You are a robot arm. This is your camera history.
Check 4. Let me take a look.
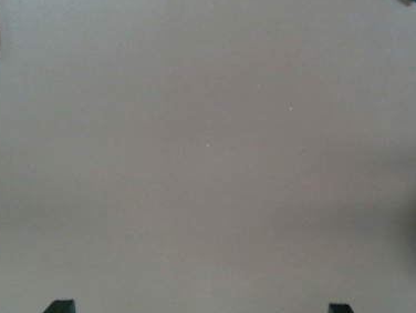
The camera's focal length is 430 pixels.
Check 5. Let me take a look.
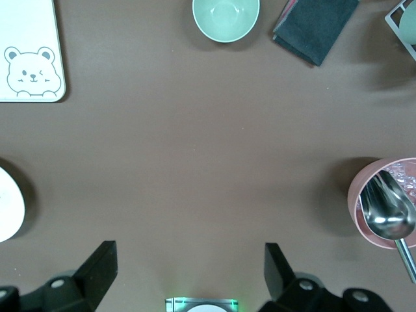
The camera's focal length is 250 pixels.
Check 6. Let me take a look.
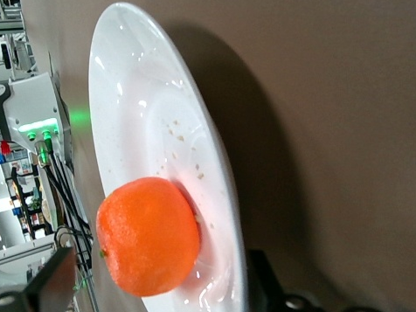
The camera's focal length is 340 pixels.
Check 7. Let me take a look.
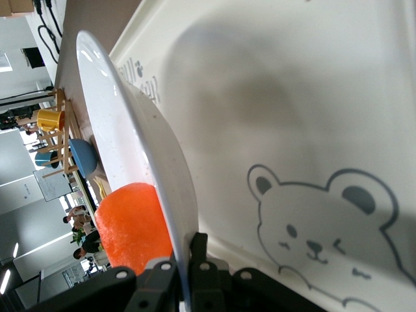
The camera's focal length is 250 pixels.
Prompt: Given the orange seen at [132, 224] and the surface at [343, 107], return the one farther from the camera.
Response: the orange seen at [132, 224]

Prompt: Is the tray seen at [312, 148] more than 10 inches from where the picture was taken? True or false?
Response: false

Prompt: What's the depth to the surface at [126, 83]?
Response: roughly 5.0 inches

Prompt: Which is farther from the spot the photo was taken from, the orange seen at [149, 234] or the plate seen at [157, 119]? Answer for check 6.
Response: the plate

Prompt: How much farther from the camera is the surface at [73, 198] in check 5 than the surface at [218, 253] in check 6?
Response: 16.2 inches

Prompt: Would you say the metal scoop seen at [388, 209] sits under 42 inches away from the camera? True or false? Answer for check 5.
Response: true

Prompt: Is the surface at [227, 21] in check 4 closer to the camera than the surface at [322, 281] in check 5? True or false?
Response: true

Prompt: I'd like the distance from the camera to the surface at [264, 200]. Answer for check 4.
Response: roughly 22.9 inches

